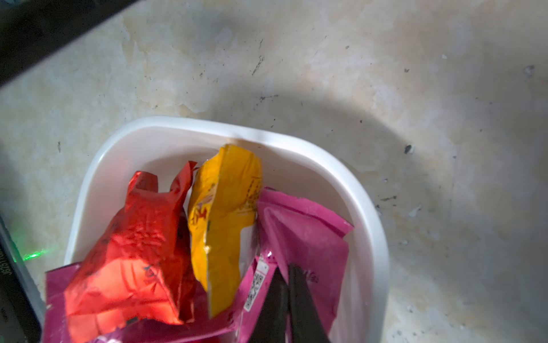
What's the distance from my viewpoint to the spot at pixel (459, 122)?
around 12.0 centimeters

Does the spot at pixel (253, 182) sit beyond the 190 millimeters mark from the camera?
no

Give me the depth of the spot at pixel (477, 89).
around 11.9 centimeters

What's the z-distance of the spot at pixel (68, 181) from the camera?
around 20.5 centimeters

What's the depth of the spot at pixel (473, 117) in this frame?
around 11.8 centimeters

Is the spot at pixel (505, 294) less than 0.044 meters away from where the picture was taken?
no

